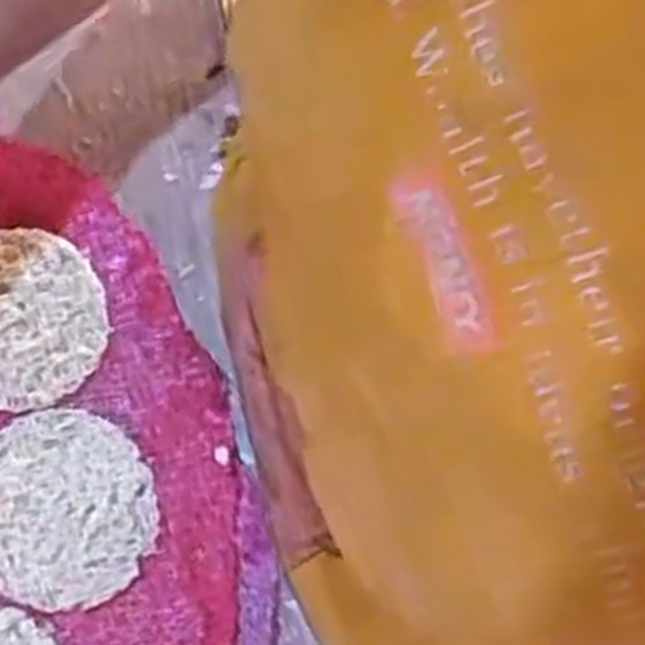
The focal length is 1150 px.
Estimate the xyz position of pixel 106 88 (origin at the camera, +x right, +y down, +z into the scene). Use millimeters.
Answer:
(-104, -112, 544)

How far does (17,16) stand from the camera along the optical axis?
16.16 inches

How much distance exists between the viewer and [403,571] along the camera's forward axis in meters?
0.338

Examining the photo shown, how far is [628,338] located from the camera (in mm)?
272

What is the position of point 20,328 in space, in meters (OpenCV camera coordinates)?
(-0.130, 0.003, 0.483)

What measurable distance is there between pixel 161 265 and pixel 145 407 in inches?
2.67

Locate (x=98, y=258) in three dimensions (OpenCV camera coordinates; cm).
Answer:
(-10.1, -2.9, 50.6)

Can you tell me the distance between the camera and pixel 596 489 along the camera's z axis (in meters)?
0.278

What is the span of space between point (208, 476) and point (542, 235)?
22.9 centimetres

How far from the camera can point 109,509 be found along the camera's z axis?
0.464 m

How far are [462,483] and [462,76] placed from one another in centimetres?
10.4

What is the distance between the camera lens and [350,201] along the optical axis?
1.058 feet

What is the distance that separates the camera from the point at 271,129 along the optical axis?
0.353 m

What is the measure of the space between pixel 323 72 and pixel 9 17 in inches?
5.84

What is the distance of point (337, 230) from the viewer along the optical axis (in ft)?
1.080

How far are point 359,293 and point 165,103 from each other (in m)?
0.251

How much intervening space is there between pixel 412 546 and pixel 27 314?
22.7 centimetres

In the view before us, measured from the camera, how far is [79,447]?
47.0 cm
